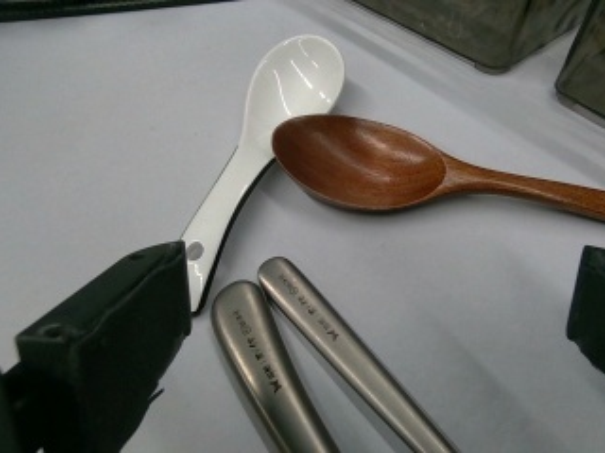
Query: So how far away from us is the white ceramic spoon at (261, 121) in this picture? Reply in plain English.
Result: Close to 17.4cm.
Query: From where this photo was taken, how far away is the brown wooden spoon at (380, 165)? Reply in plain English.
Result: Looks like 15.1cm.
Query: Assess if point (490, 153) is at a larger distance from the camera than point (23, 59). Return a boolean.
Result: false
Query: Camera distance of point (195, 372)? Reply in plain English.
Result: Estimated at 12.4cm.
